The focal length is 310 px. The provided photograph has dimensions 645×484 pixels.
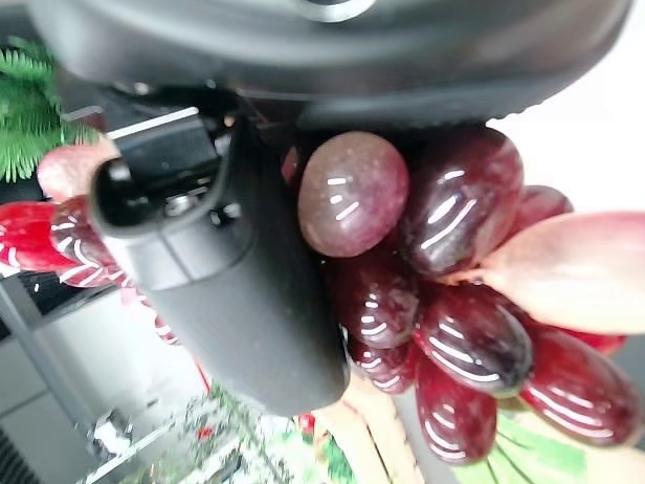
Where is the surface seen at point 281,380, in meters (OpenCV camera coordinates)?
(-0.011, 0.037, 0.082)

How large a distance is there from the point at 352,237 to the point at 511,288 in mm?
42

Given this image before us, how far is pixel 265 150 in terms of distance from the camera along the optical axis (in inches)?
2.43

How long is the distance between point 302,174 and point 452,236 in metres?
0.035

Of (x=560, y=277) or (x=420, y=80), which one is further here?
(x=560, y=277)

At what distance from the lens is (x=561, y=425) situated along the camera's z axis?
0.074 meters

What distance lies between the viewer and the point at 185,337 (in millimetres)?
68

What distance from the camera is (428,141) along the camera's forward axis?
0.070 meters

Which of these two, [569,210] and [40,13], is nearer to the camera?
[40,13]

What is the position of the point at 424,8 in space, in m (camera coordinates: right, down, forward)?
(0.013, -0.029, 0.040)

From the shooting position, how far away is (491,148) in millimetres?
63

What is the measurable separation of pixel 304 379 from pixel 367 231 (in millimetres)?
47

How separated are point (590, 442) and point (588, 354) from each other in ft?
0.065

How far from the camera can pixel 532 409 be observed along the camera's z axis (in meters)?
0.080

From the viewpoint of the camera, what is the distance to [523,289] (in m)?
0.073

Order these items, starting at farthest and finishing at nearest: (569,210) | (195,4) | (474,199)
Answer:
(569,210) > (474,199) > (195,4)

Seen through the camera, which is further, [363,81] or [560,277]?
[560,277]

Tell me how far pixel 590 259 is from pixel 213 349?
0.276 feet

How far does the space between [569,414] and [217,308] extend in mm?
82

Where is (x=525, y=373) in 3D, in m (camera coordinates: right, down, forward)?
(0.045, 0.030, 0.070)

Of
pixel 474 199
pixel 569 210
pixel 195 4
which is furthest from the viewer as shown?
pixel 569 210

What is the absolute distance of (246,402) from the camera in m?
0.092

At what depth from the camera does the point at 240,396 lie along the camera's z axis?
0.291 feet
